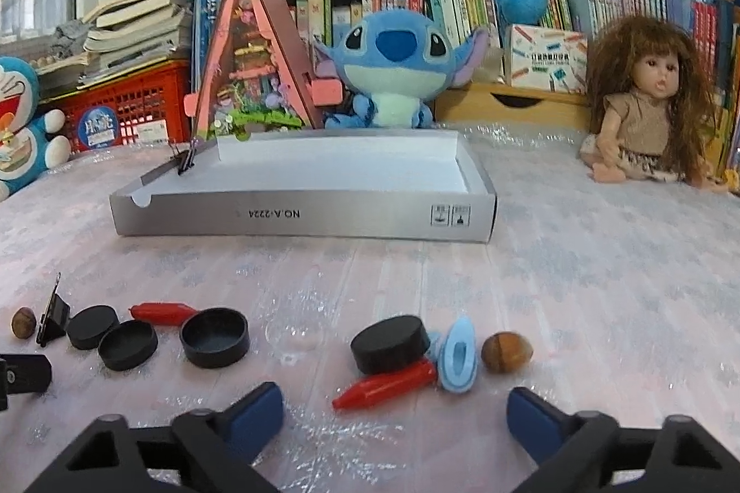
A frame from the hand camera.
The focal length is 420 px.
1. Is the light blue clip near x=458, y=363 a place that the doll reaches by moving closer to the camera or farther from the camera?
closer
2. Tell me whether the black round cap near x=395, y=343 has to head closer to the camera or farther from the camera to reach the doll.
farther
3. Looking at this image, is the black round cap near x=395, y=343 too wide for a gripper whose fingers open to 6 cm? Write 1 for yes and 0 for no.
0
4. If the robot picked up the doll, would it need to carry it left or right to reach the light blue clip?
left
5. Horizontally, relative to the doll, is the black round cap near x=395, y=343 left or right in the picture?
left
